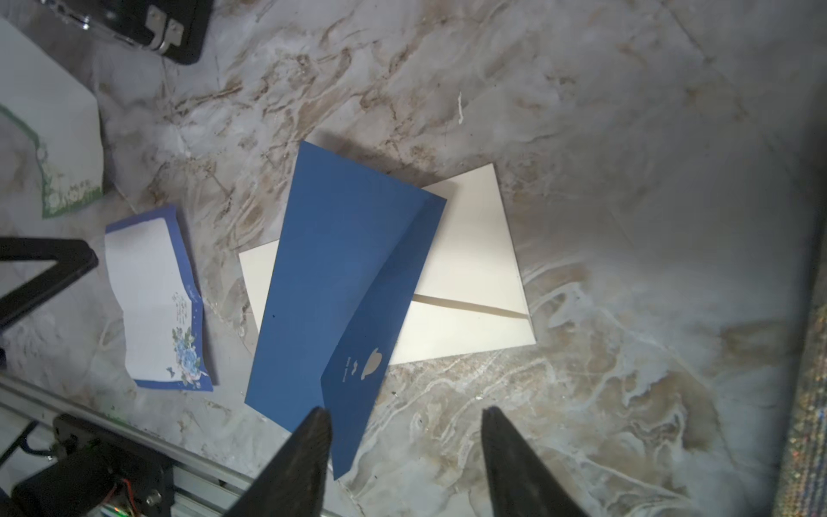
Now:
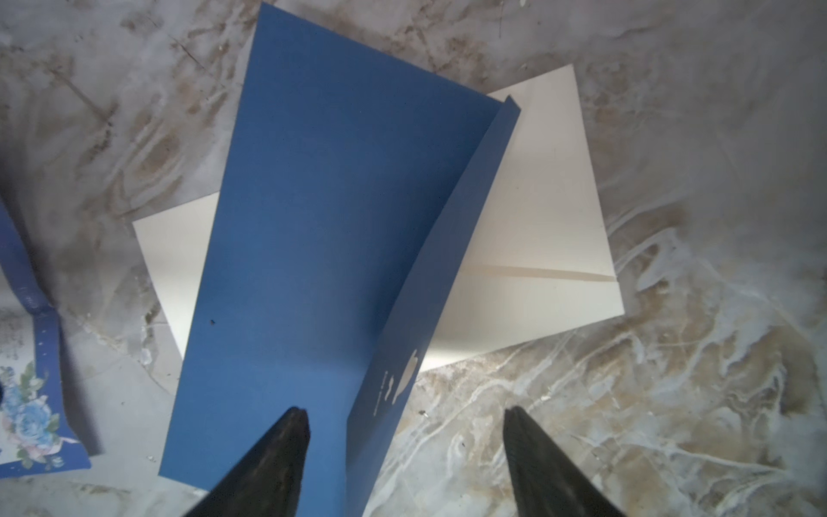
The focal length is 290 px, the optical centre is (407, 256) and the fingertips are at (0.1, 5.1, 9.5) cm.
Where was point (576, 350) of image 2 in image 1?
[502, 366]
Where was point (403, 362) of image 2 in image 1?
[366, 354]
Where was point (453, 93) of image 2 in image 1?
[405, 188]
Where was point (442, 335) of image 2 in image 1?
[406, 342]
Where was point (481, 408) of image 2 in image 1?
[433, 397]
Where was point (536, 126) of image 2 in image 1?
[468, 205]
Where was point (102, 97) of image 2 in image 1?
[228, 183]
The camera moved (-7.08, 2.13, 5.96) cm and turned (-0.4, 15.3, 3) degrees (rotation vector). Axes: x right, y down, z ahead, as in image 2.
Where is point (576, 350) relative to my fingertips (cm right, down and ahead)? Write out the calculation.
Same point in image 1: (502, 366)
Lens distortion: small
Without the rotation = (502, 366) rotated by (0.4, -15.3, -3) degrees = (426, 355)
Shift in x = 426 - 576 = -150 px
Pixels from centre = 426 - 407 = 19 px
Depth = (focal length * move right - pixels from centre * move ahead) / shift = (290 * (-7.08) - 19 * 5.96) / (-150) = (-2053.2 - 113.24) / (-150) = -2166.44 / (-150) = 14.4 cm
Right of the camera ≈ 8.4 cm
Down from the camera ≈ 4.3 cm
From the fingertips = (right, down, depth) - fingertips = (8.4, 4.3, 14.4) - (0.1, 5.1, 9.5) = (8.3, -0.8, 4.9) cm
Between the fingers? no
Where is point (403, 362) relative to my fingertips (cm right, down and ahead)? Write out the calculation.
Same point in image 1: (366, 354)
Lens distortion: small
Without the rotation = (366, 354) rotated by (0.4, -15.3, -3) degrees = (288, 363)
Shift in x = 288 - 403 = -115 px
Pixels from centre = 288 - 407 = -119 px
Depth = (focal length * move right - pixels from centre * move ahead) / shift = (290 * (-7.08) - (-119) * 5.96) / (-115) = (-2053.2 - (-709.24)) / (-115) = -1343.96 / (-115) = 11.7 cm
Right of the camera ≈ -0.2 cm
Down from the camera ≈ 4.0 cm
From the fingertips = (right, down, depth) - fingertips = (-0.2, 4.0, 11.7) - (0.1, 5.1, 9.5) = (-0.3, -1.1, 2.2) cm
Between the fingers? no
